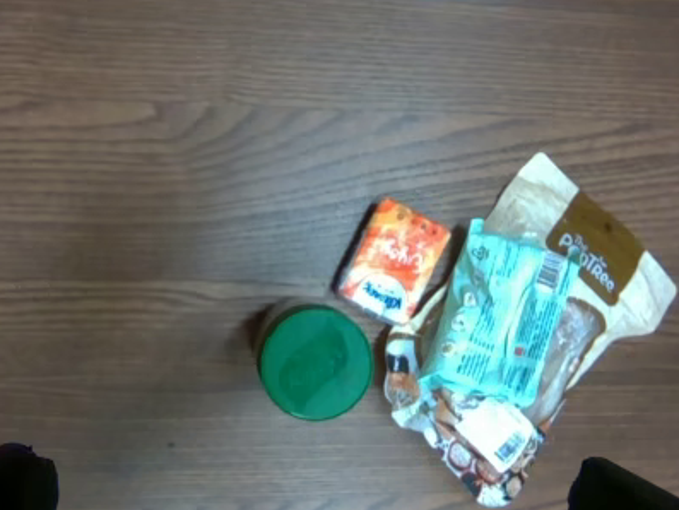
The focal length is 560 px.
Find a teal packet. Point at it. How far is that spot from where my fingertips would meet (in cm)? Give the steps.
Where the fingertips would meet: pixel (302, 480), depth ≈ 9.5 cm
Teal packet: pixel (513, 279), depth ≈ 37.2 cm
Forward = object depth - fingertip depth = 37.2 - 9.5 = 27.7 cm
Right of the fingertips ≈ 13.9 cm
Down from the fingertips ≈ -3.7 cm
Straight-line distance = √(forward² + right² + down²) = √(27.7² + 13.9² + (-3.7)²) = 31.2 cm
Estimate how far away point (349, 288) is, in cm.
38.0
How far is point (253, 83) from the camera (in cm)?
38.9
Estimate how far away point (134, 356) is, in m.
0.388
